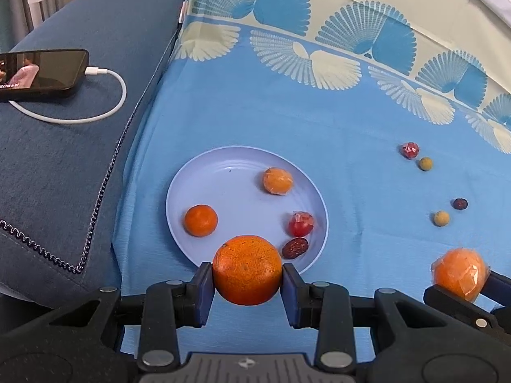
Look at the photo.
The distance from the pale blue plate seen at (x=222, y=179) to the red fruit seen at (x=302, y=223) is 119 mm.
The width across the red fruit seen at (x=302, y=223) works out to 32 mm.
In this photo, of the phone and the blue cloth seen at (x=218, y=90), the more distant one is the blue cloth.
